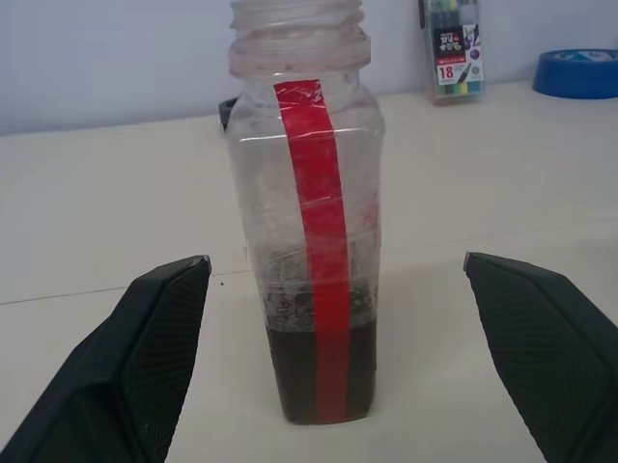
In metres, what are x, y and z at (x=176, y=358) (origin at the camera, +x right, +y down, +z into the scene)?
(-0.027, 0.025, 0.076)

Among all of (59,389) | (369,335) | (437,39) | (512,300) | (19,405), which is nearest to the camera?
(59,389)

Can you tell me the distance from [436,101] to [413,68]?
0.075 meters

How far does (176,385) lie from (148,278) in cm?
2.2

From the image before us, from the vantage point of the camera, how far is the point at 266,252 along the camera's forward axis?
0.400ft

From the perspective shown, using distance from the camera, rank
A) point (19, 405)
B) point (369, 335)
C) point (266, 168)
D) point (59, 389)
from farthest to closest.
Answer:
point (19, 405) → point (369, 335) → point (266, 168) → point (59, 389)

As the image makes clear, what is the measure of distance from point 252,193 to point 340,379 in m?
0.081

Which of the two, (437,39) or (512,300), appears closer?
(512,300)

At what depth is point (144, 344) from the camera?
0.212ft

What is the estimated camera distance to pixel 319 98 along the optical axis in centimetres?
10.5

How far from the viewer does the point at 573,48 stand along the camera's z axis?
1.928ft

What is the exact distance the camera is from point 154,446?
0.220 feet

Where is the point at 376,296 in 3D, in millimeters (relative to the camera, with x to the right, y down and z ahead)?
(23, 22, 135)

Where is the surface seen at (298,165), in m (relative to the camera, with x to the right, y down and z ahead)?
(-0.003, -0.019, 0.105)

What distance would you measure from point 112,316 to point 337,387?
0.104 meters

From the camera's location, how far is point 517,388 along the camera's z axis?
0.261 ft

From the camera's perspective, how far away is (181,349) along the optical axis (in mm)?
79

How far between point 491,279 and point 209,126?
0.492 meters

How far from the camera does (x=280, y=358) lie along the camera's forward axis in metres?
0.141

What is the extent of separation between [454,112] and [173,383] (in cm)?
51.8

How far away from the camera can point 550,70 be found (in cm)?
52.8

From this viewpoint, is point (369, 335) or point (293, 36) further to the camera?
point (369, 335)
